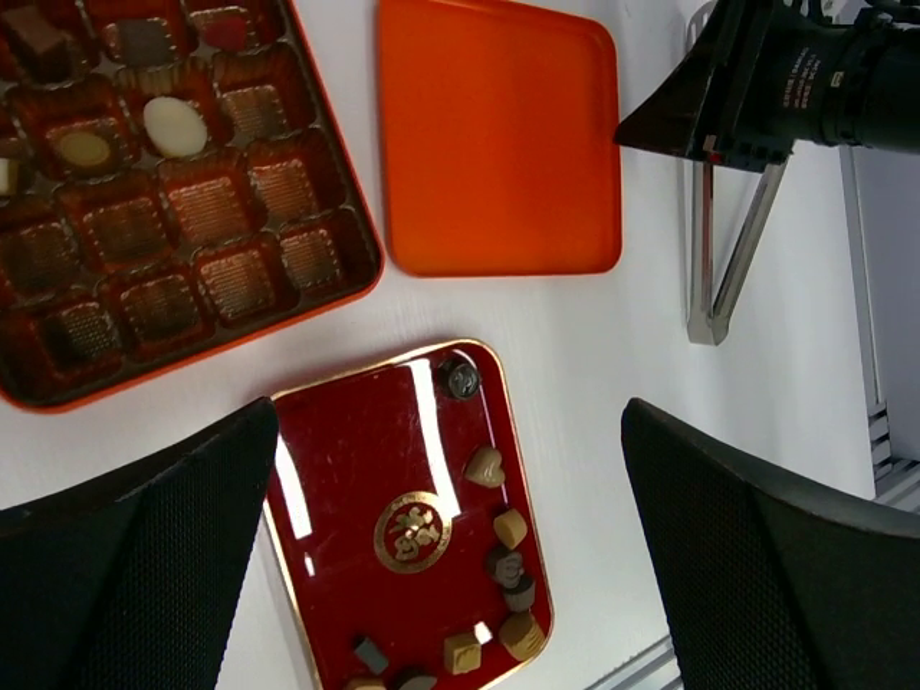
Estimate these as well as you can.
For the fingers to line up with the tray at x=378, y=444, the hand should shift 4.9 cm to the left.
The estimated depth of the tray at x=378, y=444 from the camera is 36.2 cm.
